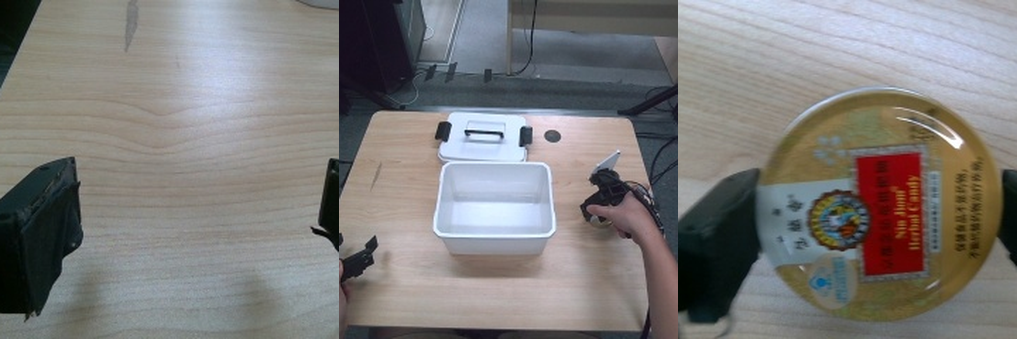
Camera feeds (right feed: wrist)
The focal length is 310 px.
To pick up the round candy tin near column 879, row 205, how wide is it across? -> 60 mm
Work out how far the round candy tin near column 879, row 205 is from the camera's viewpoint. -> 75 mm
